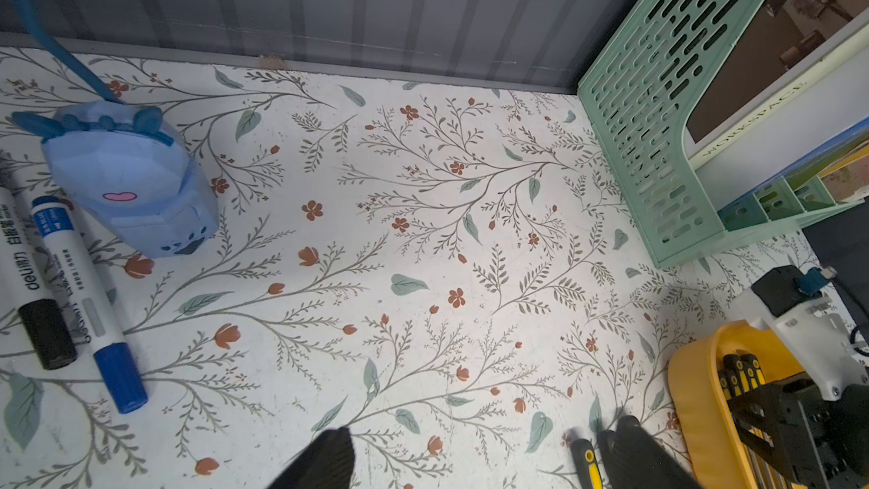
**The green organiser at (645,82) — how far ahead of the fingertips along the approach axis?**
359 mm or so.

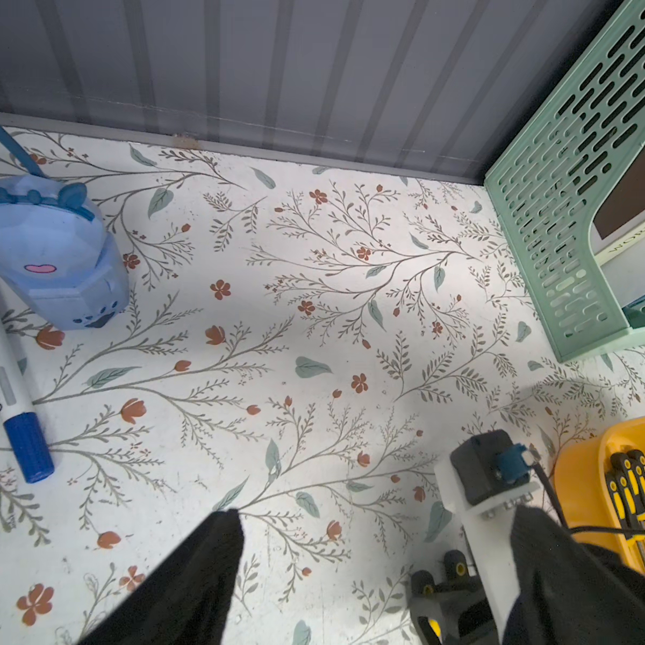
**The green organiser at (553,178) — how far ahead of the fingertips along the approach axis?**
360 mm or so.

